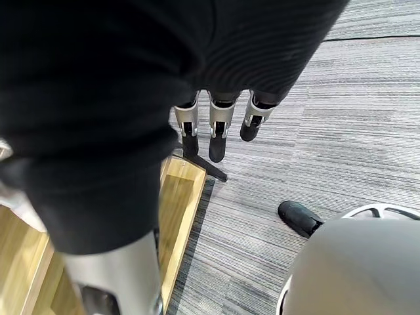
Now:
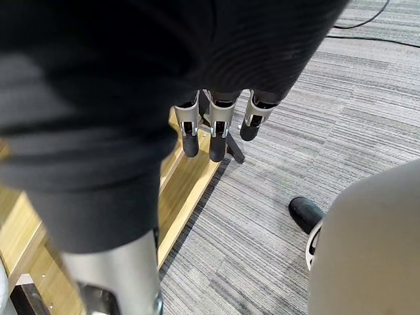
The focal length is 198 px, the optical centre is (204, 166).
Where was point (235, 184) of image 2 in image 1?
[224, 203]
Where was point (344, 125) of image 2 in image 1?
[308, 125]
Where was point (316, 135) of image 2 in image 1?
[286, 140]
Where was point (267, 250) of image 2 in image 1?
[268, 261]
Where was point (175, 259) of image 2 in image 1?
[183, 292]
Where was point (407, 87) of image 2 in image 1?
[356, 77]
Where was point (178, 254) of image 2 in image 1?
[186, 286]
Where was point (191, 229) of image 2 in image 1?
[193, 257]
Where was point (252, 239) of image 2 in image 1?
[253, 254]
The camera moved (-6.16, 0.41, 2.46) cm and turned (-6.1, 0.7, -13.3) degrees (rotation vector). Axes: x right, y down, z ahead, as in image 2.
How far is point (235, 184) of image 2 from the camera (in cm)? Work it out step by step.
Same point in image 1: (224, 203)
Lens distortion: small
With the camera's turn undone = (224, 203) rotated by (6.1, -0.7, 13.3) degrees = (215, 185)
Disparity in x = 215 − 235 = -20 px
Pixels from centre = 215 − 204 = 11 px
Depth = (focal length × move right − pixels from centre × move ahead) / disparity = (198 × (-6.16) − 11 × 2.46) / (-20) = (-1219.68 − 27.06) / (-20) = -1246.74 / (-20) = 62.3 cm
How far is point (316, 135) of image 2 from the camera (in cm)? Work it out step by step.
Same point in image 1: (286, 140)
Lens distortion: small
With the camera's turn undone = (286, 140) rotated by (6.1, -0.7, 13.3) degrees = (291, 138)
Disparity in x = 291 − 316 = -25 px
Pixels from centre = 291 − 204 = 87 px
Depth = (focal length × move right − pixels from centre × move ahead) / disparity = (198 × (-6.16) − 87 × 2.46) / (-25) = (-1219.68 − 214.02) / (-25) = -1433.7 / (-25) = 57.3 cm
